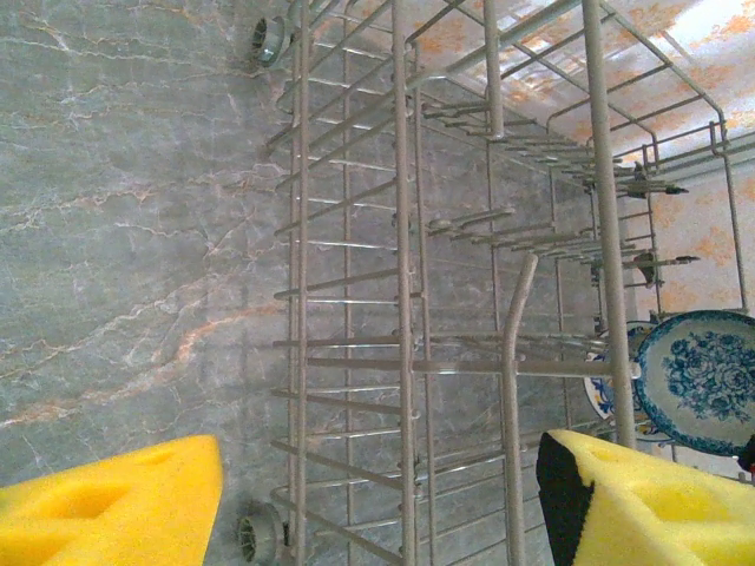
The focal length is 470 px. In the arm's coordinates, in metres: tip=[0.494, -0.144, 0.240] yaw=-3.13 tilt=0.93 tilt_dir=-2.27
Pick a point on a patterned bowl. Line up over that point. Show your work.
Patterned bowl: at (696, 383)
Spot straight below the gripper: (123, 408)
Gap right in the image: about 0.426 m
Gap up in the image: about 0.008 m
Image right, in the arm's axes = (cos(yaw), sin(yaw)) = (cos(-3.13), sin(-3.13)) = (-1.000, -0.012)
Image up, in the arm's axes = (-sin(yaw), cos(yaw)) = (0.012, -1.000)
Move = gap right * image right + gap up * image up = 0.426 * (-1.000, -0.012) + 0.008 * (0.012, -1.000) = (-0.426, -0.013) m
Target = tip + move = (0.494, -0.144) + (-0.426, -0.013) = (0.068, -0.157) m
Distance to move = sqrt((-0.426)^2 + (-0.013)^2) = 0.426 m
Lined up already (within 0.02 m)? 0.426 >= 0.02, so no
